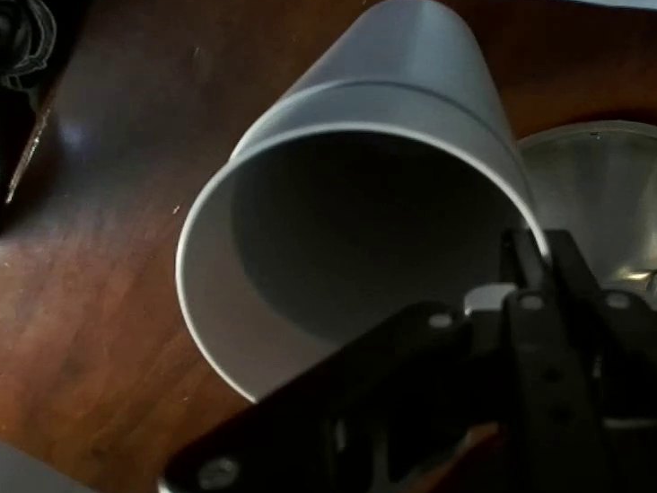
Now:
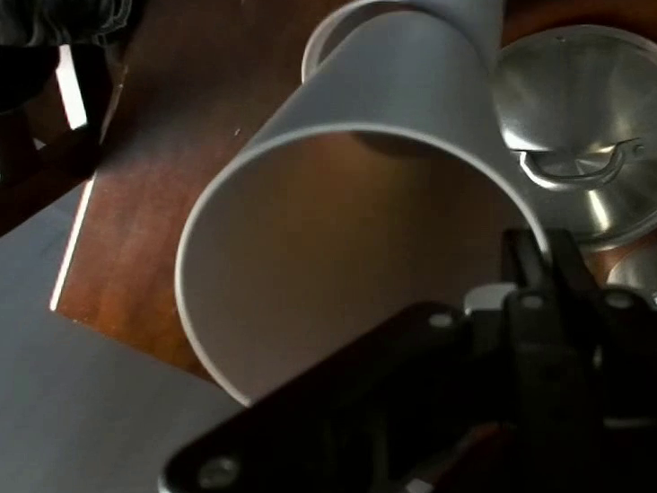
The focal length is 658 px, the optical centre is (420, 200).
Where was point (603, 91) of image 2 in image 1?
[641, 204]
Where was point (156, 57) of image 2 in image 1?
[83, 109]
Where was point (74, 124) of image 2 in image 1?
out of view
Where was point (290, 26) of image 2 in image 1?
[253, 87]
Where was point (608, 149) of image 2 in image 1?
[641, 276]
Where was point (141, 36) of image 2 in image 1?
[65, 82]
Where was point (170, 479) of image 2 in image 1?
on the gripper
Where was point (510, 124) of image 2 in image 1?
hidden
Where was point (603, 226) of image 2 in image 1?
hidden
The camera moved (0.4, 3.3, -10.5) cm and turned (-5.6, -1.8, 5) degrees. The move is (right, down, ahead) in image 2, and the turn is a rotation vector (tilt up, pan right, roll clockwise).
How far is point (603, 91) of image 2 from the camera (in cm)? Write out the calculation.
Same point in image 1: (641, 204)
Lens distortion: small
Without the rotation = (641, 204) rotated by (5.6, 1.8, -5) degrees = (662, 119)
Parallax in x = 662 - 603 = 59 px
Pixels from centre = 662 - 420 = 242 px
Depth = (focal length * move right - pixels from centre * move ahead) / parallax = (658 * 0.4 - 242 * (-10.5)) / 59 = (263.2 - (-2541)) / 59 = 2804.2 / 59 = 47.5 cm
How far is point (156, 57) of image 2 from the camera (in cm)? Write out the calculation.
Same point in image 1: (83, 109)
Lens distortion: small
Without the rotation = (83, 109) rotated by (5.6, 1.8, -5) degrees = (94, 74)
Parallax in x = 94 - 156 = -62 px
Pixels from centre = 94 - 420 = -326 px
Depth = (focal length * move right - pixels from centre * move ahead) / parallax = (658 * 0.4 - (-326) * (-10.5)) / (-62) = (263.2 - 3423) / (-62) = -3159.8 / (-62) = 51.0 cm
